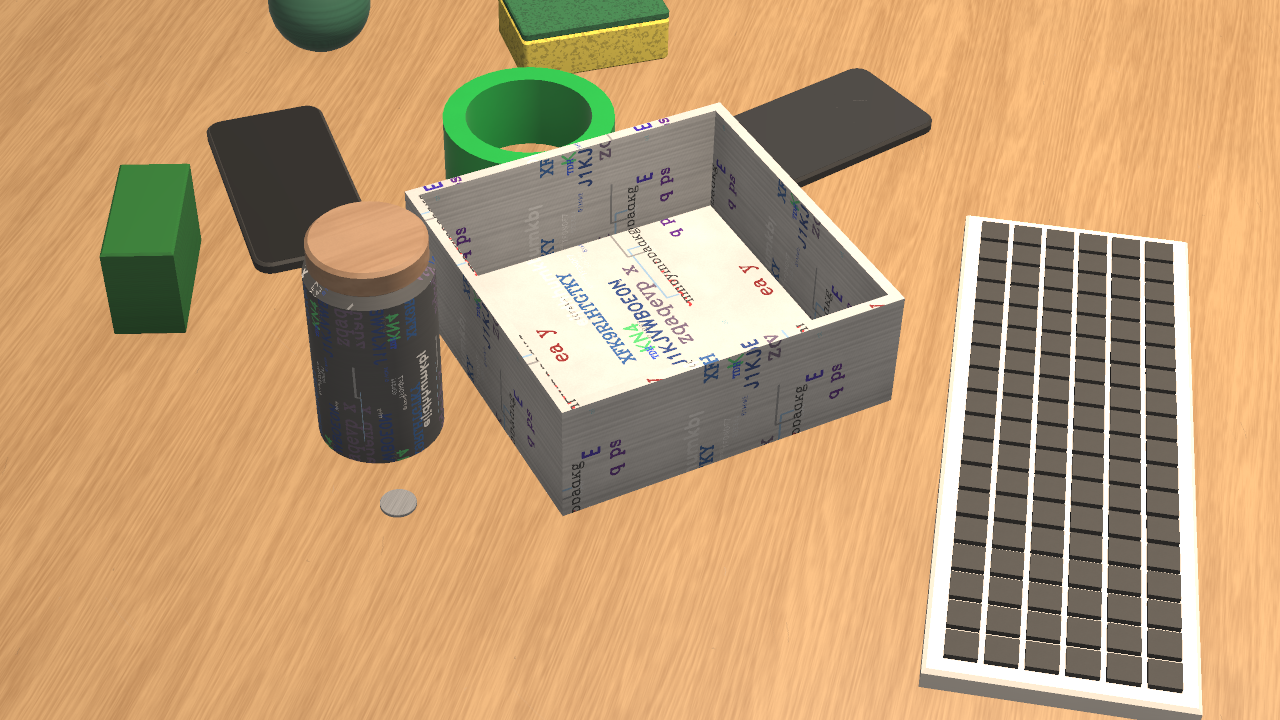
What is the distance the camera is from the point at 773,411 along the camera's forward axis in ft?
3.58

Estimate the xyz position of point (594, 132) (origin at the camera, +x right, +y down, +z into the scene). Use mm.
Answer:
(-27, -135, 1232)

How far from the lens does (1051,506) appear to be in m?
1.05

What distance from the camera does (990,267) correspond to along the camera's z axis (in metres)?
1.19

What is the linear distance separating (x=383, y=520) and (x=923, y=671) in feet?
0.93

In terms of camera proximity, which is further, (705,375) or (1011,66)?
(1011,66)

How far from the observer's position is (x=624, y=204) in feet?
4.00

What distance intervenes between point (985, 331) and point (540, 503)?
272 mm

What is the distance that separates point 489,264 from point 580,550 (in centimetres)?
22.4

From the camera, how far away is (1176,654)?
0.98 meters

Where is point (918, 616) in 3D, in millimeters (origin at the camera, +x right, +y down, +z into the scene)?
(136, 126, 1015)

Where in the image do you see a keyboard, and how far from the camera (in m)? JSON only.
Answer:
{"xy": [1068, 477], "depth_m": 1.070}

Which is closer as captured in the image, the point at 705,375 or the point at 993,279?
the point at 705,375

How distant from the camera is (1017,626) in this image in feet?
3.25

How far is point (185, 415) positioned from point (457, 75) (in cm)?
35.1

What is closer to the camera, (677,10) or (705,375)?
(705,375)

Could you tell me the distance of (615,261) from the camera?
1.21 meters

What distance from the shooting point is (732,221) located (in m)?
1.23
